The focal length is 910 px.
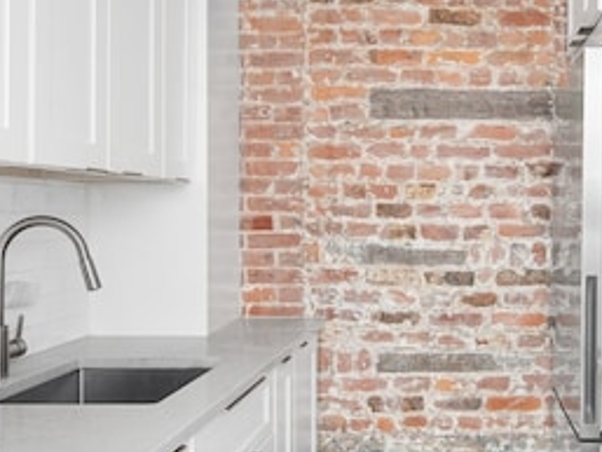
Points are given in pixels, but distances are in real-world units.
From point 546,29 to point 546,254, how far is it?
2.77 feet

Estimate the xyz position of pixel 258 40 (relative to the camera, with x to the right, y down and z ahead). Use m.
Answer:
(-0.14, -0.69, 3.51)

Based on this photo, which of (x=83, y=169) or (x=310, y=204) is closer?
(x=83, y=169)

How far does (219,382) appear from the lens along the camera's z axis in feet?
7.18

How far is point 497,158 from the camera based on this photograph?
132 inches

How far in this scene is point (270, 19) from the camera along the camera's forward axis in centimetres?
351

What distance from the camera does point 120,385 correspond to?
2606mm

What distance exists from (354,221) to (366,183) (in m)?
0.15

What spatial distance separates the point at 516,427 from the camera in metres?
3.32

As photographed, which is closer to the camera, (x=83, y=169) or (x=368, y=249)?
(x=83, y=169)

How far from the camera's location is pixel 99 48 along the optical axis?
91.8 inches

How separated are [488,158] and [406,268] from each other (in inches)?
20.3

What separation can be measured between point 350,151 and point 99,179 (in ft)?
3.43

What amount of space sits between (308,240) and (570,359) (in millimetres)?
1195

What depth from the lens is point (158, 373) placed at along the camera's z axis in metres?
2.57

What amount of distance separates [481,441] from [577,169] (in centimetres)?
128

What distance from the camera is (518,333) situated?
3334 mm

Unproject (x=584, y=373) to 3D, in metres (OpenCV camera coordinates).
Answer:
(0.79, 0.41, 2.43)

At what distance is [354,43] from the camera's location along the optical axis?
11.3 ft

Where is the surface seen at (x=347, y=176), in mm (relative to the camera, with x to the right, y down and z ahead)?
(183, -184, 3445)
